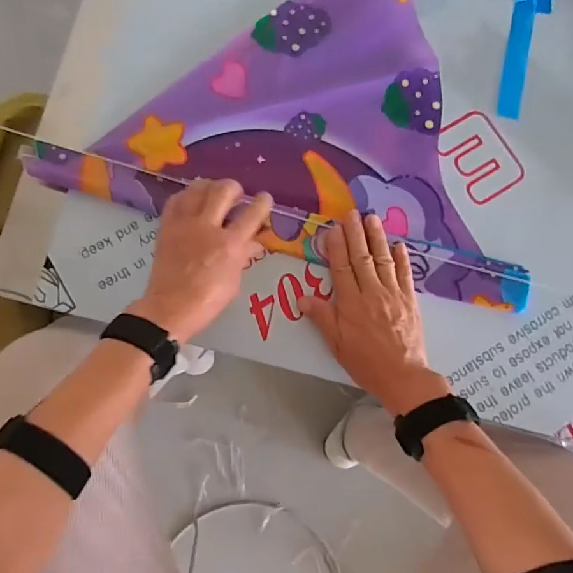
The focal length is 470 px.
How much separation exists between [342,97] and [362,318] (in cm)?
24.2

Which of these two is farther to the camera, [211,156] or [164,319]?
[211,156]

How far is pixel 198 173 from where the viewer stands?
480mm

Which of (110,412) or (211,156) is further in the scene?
(211,156)

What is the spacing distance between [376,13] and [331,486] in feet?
2.524

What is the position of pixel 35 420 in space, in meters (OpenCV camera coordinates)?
(-0.166, 0.088, 0.297)

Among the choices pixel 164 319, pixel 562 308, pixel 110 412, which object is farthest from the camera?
pixel 562 308

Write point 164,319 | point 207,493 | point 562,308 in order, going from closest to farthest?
1. point 164,319
2. point 562,308
3. point 207,493

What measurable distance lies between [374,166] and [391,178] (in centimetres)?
2.2

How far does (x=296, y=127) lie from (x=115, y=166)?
194mm

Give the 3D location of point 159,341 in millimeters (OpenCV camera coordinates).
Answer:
(-98, 42, 356)

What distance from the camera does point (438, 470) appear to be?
367 mm

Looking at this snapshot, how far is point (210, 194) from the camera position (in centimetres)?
42.4

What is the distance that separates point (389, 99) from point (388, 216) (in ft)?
0.423

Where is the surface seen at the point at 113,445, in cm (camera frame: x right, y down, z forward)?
(-15.9, 14.4, 41.9)

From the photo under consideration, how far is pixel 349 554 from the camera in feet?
2.813

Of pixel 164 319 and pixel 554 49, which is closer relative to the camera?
pixel 164 319

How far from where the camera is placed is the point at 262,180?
1.611ft

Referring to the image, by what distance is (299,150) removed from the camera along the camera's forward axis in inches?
19.78

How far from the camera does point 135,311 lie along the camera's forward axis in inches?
14.83

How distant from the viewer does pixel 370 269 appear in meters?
0.466

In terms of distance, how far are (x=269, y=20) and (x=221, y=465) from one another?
2.339 ft

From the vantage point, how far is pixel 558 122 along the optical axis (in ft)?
1.705
